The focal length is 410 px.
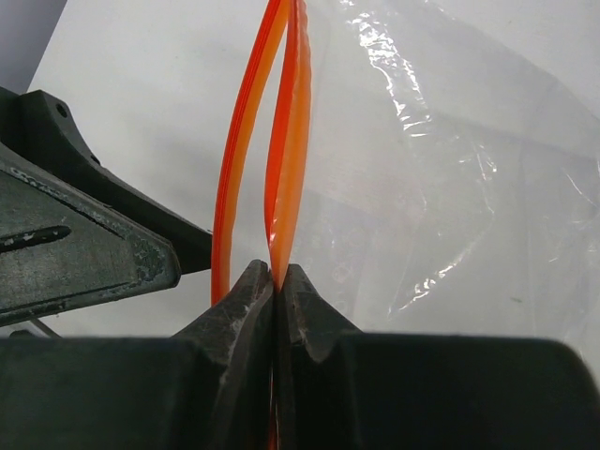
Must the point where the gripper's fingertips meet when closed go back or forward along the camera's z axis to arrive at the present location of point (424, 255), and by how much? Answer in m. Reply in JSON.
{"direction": "forward", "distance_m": 0.154}

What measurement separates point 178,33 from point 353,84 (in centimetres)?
19.0

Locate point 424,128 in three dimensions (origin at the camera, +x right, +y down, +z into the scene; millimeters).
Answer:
(95, -74, 313)

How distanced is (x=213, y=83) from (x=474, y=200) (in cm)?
24.9

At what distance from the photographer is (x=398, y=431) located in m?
0.030

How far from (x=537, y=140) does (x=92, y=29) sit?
446mm

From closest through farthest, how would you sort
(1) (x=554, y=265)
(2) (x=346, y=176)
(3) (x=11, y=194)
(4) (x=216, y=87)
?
1. (3) (x=11, y=194)
2. (1) (x=554, y=265)
3. (2) (x=346, y=176)
4. (4) (x=216, y=87)

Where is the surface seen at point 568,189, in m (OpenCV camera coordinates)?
(0.182, -0.024, 0.280)

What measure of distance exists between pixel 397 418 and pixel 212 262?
15.3 cm

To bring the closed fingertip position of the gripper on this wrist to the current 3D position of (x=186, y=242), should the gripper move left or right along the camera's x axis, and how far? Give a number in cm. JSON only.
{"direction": "left", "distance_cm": 4.1}

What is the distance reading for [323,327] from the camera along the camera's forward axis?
0.285 feet

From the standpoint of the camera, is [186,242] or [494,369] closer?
[494,369]

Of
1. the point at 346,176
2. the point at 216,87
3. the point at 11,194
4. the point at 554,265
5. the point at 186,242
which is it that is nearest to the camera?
the point at 11,194

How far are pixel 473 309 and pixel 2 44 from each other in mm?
565

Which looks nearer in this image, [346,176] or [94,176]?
[94,176]

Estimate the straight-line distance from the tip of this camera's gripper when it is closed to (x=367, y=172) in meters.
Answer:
0.193

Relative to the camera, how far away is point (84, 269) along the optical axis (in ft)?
0.399

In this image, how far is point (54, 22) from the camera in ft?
1.524

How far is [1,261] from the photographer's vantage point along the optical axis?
120 millimetres

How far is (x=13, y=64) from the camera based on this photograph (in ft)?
1.505

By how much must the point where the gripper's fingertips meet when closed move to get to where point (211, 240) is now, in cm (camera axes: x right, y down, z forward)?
(-3.1, -1.1, 3.2)

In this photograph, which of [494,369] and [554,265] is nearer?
[494,369]

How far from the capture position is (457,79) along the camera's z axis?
0.310 metres

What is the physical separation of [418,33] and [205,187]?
0.219 metres

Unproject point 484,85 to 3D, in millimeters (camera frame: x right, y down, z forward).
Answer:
(136, -103, 303)

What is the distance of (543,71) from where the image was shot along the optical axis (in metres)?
0.292

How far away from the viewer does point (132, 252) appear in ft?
0.404
